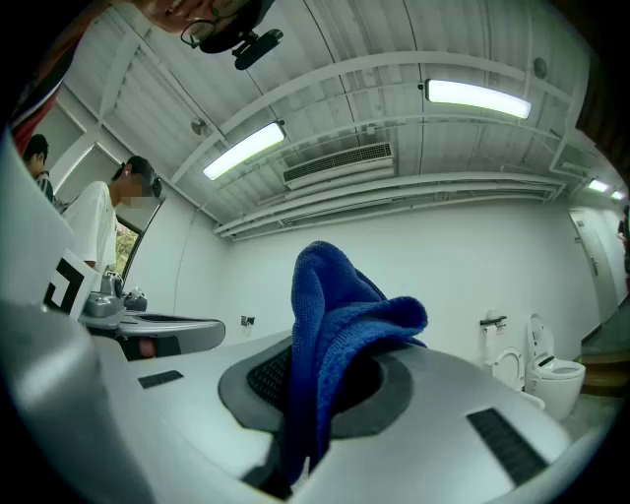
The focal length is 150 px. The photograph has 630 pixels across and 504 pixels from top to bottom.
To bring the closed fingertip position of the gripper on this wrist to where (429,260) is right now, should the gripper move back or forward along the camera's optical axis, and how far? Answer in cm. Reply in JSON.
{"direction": "forward", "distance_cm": 142.1}

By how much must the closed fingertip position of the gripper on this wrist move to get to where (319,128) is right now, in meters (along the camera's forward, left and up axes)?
(1.324, -0.027, 1.515)

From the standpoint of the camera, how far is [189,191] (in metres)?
2.21

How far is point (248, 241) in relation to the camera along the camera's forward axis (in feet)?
10.07

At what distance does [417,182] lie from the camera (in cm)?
147.9

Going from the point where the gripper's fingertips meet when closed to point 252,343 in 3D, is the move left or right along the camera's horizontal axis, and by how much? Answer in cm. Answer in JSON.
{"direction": "left", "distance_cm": 3.6}

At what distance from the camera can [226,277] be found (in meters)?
2.84

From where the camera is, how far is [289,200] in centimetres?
212.4

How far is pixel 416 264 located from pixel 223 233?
11.699ft

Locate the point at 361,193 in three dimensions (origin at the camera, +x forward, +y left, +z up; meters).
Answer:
(1.876, -0.595, 0.811)

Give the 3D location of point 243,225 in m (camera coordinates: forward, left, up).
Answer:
(2.709, 1.456, 0.541)

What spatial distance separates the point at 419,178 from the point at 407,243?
2.685 feet

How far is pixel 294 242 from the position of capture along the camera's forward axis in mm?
2506

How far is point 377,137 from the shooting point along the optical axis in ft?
4.75

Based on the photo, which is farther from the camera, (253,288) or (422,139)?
(253,288)

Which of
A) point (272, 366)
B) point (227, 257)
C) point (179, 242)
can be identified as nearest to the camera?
point (272, 366)

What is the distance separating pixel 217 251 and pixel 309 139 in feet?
9.58

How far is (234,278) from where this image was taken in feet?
8.91

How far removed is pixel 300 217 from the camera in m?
2.49

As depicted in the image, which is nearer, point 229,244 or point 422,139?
point 422,139

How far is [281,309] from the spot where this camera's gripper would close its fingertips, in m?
2.10

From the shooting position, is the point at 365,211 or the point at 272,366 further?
the point at 365,211

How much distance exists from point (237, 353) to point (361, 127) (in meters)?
2.08

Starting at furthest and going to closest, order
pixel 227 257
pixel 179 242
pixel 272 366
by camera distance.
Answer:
pixel 227 257
pixel 179 242
pixel 272 366

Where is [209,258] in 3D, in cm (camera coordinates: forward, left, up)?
(273.2, 230.0, -10.6)

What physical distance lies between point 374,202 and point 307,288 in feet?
7.36

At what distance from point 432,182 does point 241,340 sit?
3595 millimetres
